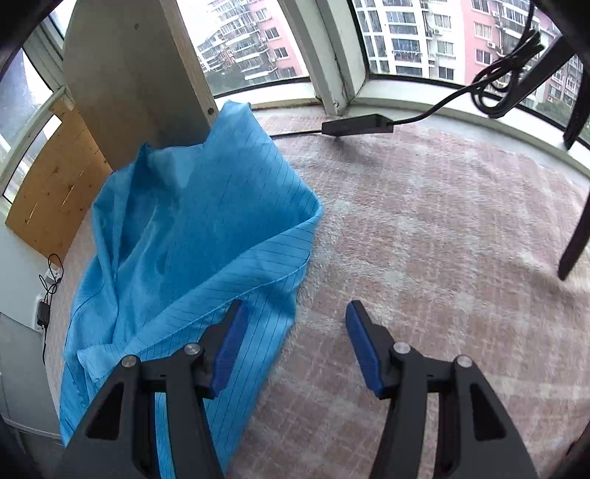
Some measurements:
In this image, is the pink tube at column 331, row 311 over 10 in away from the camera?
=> not in this picture
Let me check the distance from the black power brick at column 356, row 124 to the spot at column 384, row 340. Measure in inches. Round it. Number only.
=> 6
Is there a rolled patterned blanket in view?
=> nope
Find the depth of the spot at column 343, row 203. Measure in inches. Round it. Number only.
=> 7
